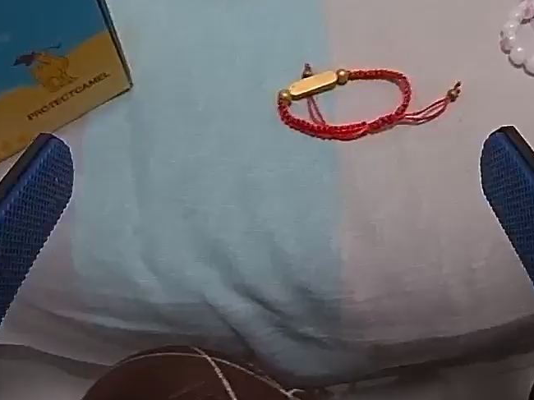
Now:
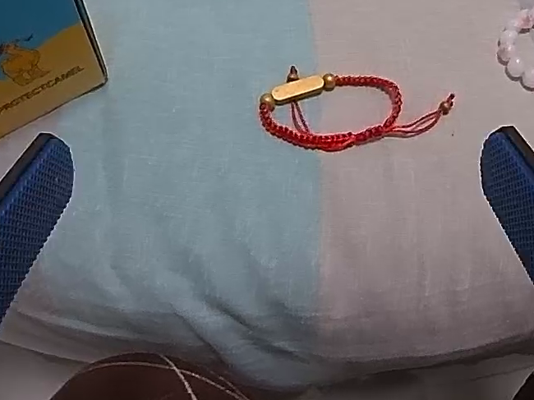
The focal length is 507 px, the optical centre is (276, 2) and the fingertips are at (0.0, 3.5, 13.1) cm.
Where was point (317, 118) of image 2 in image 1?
[332, 110]
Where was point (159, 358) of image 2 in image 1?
[191, 349]
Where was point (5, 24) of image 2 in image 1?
[36, 33]
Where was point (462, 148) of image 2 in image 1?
[470, 133]
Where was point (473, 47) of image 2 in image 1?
[477, 38]
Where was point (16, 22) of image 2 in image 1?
[47, 31]
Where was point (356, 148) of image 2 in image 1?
[370, 136]
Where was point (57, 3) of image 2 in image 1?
[84, 12]
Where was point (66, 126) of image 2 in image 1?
[94, 129]
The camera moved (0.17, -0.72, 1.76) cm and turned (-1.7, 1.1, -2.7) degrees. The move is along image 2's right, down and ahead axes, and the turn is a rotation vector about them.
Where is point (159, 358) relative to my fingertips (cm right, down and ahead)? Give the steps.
In image 1: (191, 349)
Lens distortion: too large to triangulate
Estimated depth ≈ 21.5 cm
Right of the camera ≈ -6.2 cm
Down from the camera ≈ 18.9 cm
Offset = (right, down, depth) - fingertips = (-6.2, 18.9, 21.5) - (0.0, 3.5, 13.1) = (-6.2, 15.4, 8.4) cm
Is that point where the fingertips would close? no
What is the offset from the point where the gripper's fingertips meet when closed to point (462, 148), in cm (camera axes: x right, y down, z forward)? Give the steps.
In image 1: (470, 133)
Lens distortion: large, but it has little effect on this depth
Without the rotation = (470, 133) rotated by (1.7, -1.1, 2.7) degrees = (452, 125)
Parallax in y = 125 - 148 = -23 px
Pixels from centre = 125 - 2 = 123 px
Depth = (focal length × move down - pixels from centre × move ahead) / parallax = (507 × (-0.72) - 123 × 1.76) / (-23) = (-365.04 - 216.48) / (-23) = -581.52 / (-23) = 25.3 cm
Right of the camera ≈ 10.1 cm
Down from the camera ≈ 7.9 cm
Offset = (right, down, depth) - fingertips = (10.1, 7.9, 25.3) - (0.0, 3.5, 13.1) = (10.1, 4.4, 12.2) cm
Is that point where the fingertips would close? no
